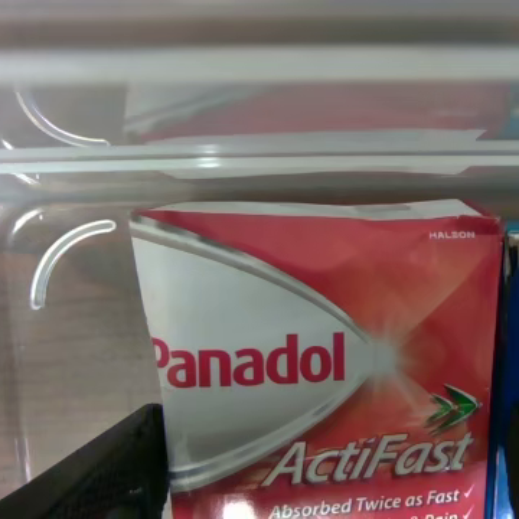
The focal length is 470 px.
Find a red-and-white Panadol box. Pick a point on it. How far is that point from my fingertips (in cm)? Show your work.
Where the fingertips would meet: at (324, 425), depth ≈ 9.5 cm
Red-and-white Panadol box: at (320, 303), depth ≈ 8.4 cm
Ahead = object depth - fingertip depth = 8.4 - 9.5 = -1.1 cm
Right of the fingertips ≈ -0.1 cm
Down from the fingertips ≈ -2.6 cm
Straight-line distance = √(ahead² + right² + down²) = √((-1.1)² + (-0.1)² + (-2.6)²) = 2.8 cm
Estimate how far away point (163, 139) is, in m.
0.119
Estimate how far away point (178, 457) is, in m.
0.085
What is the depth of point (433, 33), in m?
0.118
